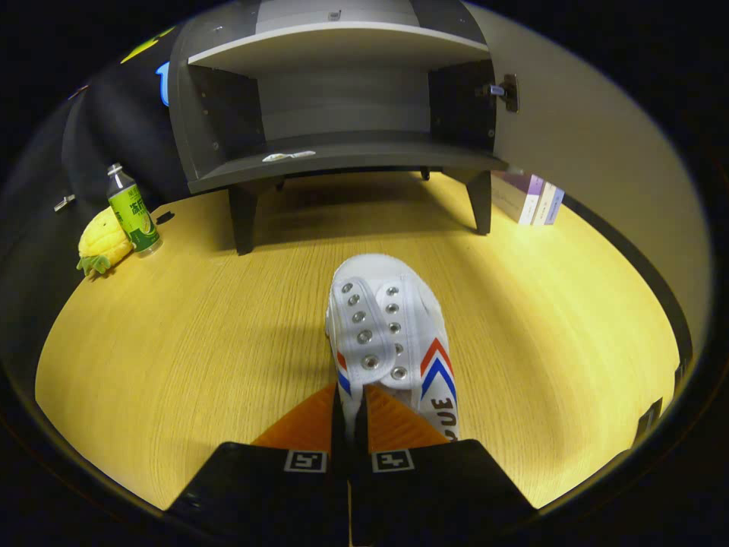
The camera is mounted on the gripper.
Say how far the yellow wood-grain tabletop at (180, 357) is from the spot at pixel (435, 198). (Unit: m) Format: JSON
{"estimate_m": 0.439}
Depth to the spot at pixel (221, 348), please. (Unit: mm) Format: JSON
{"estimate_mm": 180}
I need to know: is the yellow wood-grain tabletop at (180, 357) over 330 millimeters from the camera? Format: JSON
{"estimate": false}
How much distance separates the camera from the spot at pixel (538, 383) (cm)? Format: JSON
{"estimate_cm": 14.2}
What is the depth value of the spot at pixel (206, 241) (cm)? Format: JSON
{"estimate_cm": 32.3}
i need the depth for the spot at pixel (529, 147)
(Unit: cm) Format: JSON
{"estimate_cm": 16.3}
